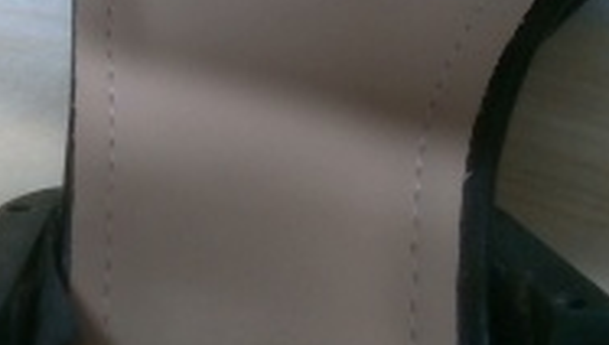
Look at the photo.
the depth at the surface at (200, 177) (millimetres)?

82 millimetres

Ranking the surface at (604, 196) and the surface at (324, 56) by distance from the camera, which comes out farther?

The surface at (604, 196)

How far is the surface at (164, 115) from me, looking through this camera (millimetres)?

84 millimetres

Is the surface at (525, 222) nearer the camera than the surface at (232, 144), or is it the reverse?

The surface at (232, 144)

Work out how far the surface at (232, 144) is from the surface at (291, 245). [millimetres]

14 millimetres

